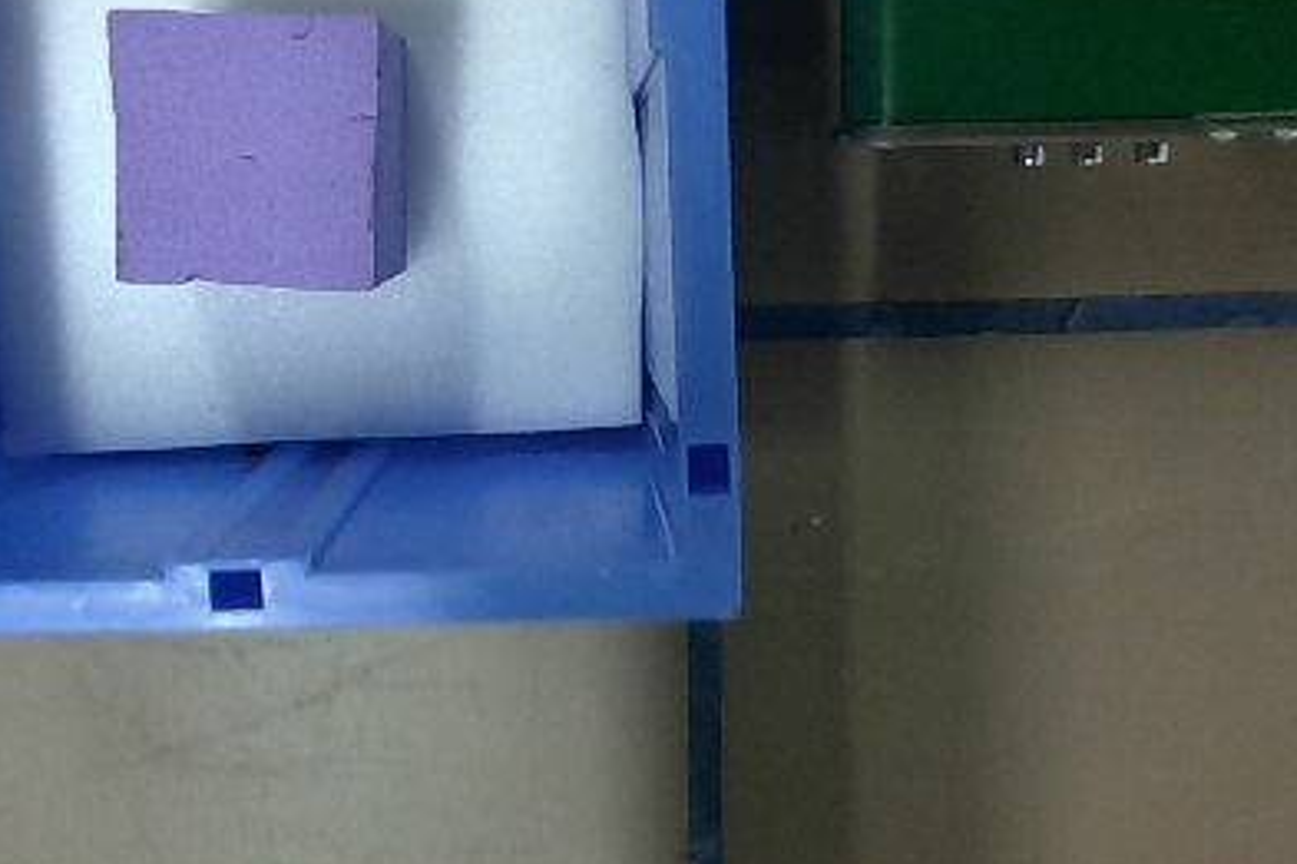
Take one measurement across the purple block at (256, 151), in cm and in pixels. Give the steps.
Physical size ≈ 5.3 cm
Endpoints: (256, 14), (256, 286)
Size in the image = 286 - 14 = 272 px
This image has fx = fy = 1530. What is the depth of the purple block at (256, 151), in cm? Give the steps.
Distance = focal length * physical size / size in the image = 1530 * 5.3 / 272 = 29.8 cm
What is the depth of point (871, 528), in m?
0.397
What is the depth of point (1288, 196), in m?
0.376
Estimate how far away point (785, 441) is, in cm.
39.4
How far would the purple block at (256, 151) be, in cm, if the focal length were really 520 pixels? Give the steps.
Distance = focal length * physical size / size in the image = 520 * 5.3 / 272 = 10.1 cm
